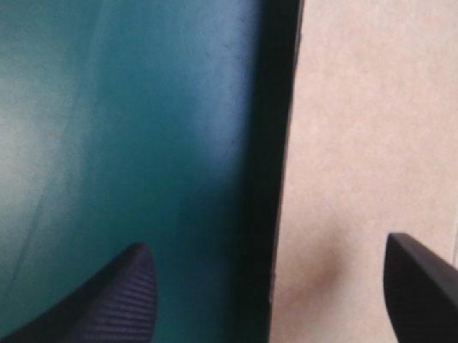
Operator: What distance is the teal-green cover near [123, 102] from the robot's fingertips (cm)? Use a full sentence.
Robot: The teal-green cover near [123, 102] lies roughly 7.8 cm from the fingertips.
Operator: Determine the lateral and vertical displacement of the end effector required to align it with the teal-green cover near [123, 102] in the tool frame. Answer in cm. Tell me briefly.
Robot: Shift 5.0 cm left and 3.8 cm up.
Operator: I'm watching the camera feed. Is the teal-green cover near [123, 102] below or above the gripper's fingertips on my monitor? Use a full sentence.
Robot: The teal-green cover near [123, 102] appears above the gripper's fingertips in the frame.
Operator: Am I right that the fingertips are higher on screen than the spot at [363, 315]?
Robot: Yes.
